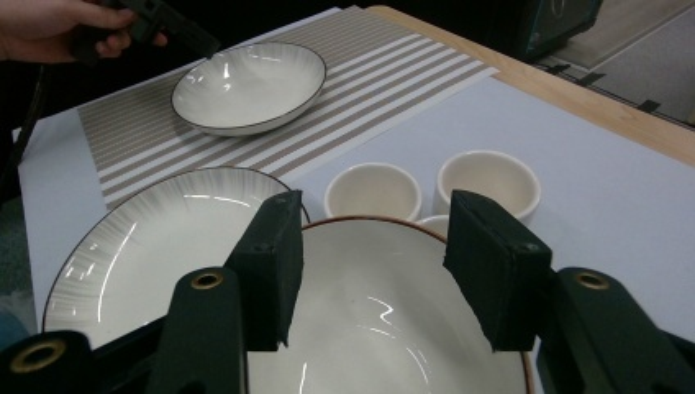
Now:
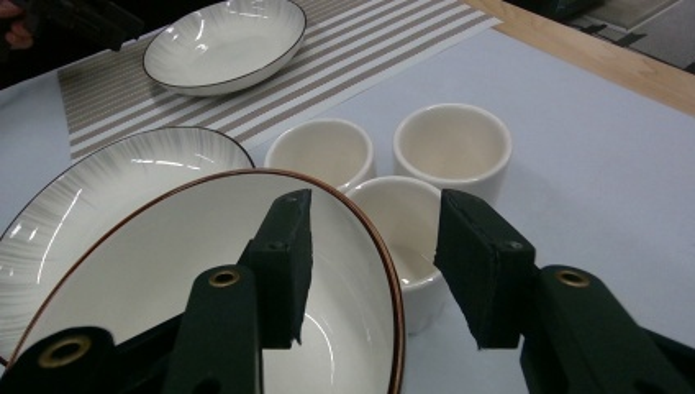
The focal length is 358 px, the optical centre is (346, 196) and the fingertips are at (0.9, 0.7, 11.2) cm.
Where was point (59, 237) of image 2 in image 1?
[113, 275]
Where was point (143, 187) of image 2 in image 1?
[187, 226]
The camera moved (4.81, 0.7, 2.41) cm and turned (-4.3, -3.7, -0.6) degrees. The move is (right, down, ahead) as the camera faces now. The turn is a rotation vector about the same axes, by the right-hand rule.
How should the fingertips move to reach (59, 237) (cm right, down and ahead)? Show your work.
In image 1: (113, 275)
Lens distortion: small
Corrected for the turn = (113, 275) rotated by (4.3, 3.7, 0.6) degrees = (147, 243)
Parallax in x = 147 - 59 = 88 px
Pixels from centre = 147 - 346 = -199 px
Depth = (focal length · move right - pixels from centre · move ahead) / parallax = (358 · 4.81 - (-199) · 2.41) / 88 = (1721.98 - (-479.59)) / 88 = 2201.57 / 88 = 25.0 cm
Right of the camera ≈ -20.3 cm
Down from the camera ≈ 2.8 cm
Offset = (right, down, depth) - fingertips = (-20.3, 2.8, 25.0) - (0.9, 0.7, 11.2) = (-21.2, 2.1, 13.8) cm
Would the fingertips close on that exact spot? no
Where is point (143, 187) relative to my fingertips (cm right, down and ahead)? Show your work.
In image 1: (187, 226)
Lens distortion: small
Corrected for the turn = (187, 226) rotated by (4.3, 3.7, 0.6) degrees = (214, 197)
Parallax in x = 214 - 143 = 71 px
Pixels from centre = 214 - 346 = -132 px
Depth = (focal length · move right - pixels from centre · move ahead) / parallax = (358 · 4.81 - (-132) · 2.41) / 71 = (1721.98 - (-318.12)) / 71 = 2040.1 / 71 = 28.7 cm
Right of the camera = (x - centre x) · depth / focal length = (143 - 346) · 28.7 / 358 = -16.3 cm
Down from the camera = (y - centre y) · depth / focal length = (187 - 196) · 28.7 / 358 = -0.7 cm
Offset = (right, down, depth) - fingertips = (-16.3, -0.7, 28.7) - (0.9, 0.7, 11.2) = (-17.2, -1.4, 17.5) cm
Would the fingertips close on that exact spot? no
